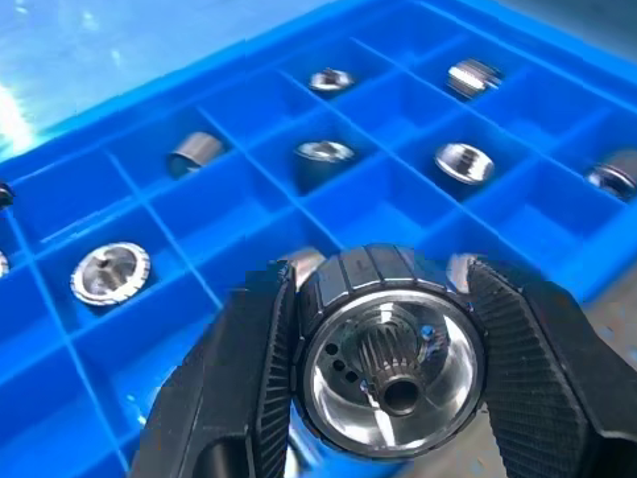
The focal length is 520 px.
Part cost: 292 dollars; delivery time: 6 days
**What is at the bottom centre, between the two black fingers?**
A shiny round metal part

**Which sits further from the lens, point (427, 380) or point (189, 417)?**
point (427, 380)

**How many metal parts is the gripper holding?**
The gripper is holding one metal part.

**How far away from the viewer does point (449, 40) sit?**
approximately 320 mm

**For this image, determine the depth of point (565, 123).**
approximately 282 mm

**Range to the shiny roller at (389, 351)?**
approximately 83 mm

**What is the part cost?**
The part cost is 292 dollars.

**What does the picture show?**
A black gripper holds a shiny round metal part over a blue tray divided into compartments, several of which hold other metal parts.

